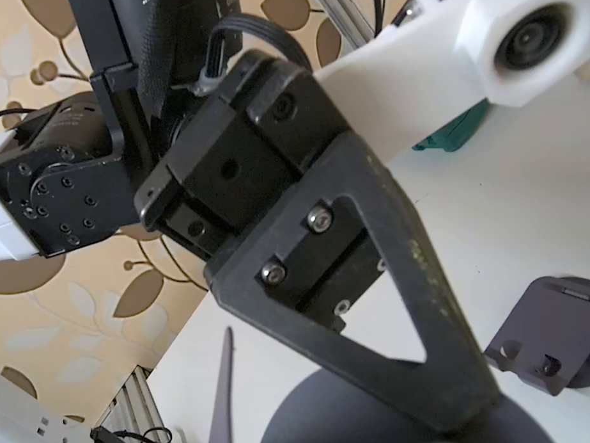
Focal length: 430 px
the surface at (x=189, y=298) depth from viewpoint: 0.823 m
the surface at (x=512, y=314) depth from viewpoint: 0.369 m
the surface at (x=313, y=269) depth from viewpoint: 0.148 m
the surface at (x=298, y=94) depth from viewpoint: 0.140 m
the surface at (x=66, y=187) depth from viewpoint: 0.211 m
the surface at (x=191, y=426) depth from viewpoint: 0.579 m
